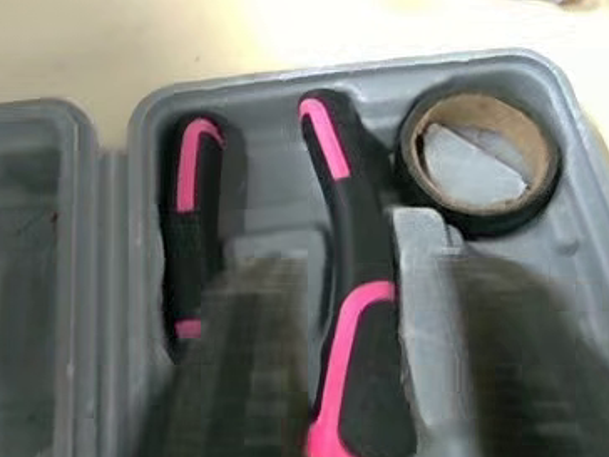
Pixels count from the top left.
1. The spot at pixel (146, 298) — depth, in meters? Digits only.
0.147
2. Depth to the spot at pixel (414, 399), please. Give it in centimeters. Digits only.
13.5
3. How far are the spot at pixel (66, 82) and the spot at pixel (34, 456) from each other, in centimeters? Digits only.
11.4
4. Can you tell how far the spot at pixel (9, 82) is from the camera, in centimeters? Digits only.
20.3
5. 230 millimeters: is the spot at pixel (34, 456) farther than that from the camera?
no
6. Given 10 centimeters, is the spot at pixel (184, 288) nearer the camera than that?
no
